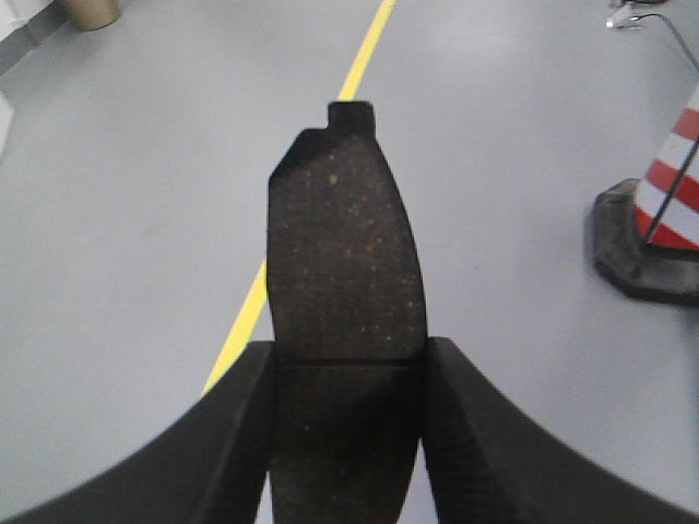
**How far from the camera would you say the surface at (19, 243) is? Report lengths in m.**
Approximately 1.58 metres

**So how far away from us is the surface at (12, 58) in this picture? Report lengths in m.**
Approximately 2.55 metres

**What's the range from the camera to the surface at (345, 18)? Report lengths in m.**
Approximately 2.30 metres

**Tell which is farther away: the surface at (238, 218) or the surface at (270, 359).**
The surface at (238, 218)

